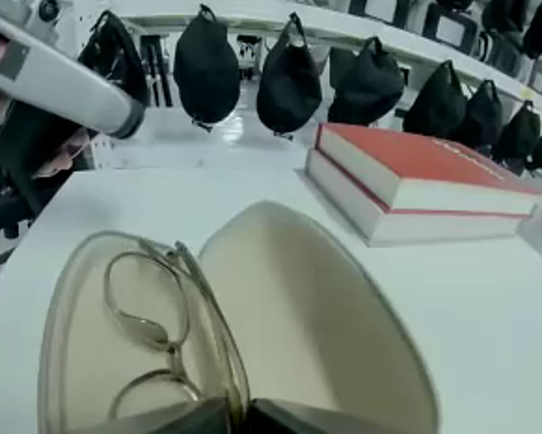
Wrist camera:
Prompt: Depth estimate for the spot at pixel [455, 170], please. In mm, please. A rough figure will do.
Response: Around 266 millimetres.

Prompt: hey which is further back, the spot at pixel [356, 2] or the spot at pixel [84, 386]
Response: The spot at pixel [356, 2].

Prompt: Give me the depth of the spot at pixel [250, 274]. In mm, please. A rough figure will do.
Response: Around 173 millimetres.

